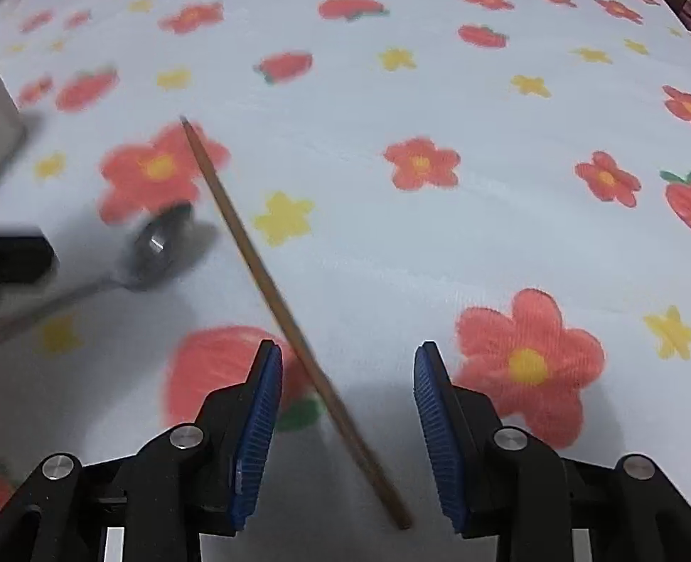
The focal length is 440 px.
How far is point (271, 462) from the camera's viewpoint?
0.12 metres

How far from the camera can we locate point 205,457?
78mm

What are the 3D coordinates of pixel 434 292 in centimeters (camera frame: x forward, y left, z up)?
(15.4, -3.2, -0.4)

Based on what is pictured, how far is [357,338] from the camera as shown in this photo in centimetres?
14.6

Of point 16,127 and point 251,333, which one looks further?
point 16,127

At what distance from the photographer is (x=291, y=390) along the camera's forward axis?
5.40 inches

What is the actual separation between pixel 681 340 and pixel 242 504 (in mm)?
167

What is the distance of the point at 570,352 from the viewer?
0.457 ft

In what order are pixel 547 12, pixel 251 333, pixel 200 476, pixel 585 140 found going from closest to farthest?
pixel 200 476, pixel 251 333, pixel 585 140, pixel 547 12

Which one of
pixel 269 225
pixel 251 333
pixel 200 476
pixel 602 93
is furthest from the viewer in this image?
pixel 602 93

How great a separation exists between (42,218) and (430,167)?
0.19m

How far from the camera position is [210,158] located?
195 millimetres

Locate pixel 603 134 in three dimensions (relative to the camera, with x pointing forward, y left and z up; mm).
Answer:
(200, -142, 78)

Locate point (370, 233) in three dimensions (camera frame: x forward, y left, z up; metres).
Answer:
(0.169, -0.010, 0.018)

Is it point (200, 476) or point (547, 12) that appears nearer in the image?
point (200, 476)

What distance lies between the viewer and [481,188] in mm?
180

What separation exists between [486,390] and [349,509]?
0.06 meters

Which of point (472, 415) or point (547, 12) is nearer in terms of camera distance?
point (472, 415)

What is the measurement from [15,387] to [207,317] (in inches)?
3.52

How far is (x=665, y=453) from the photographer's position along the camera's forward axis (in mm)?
116

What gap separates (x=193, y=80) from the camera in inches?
9.22
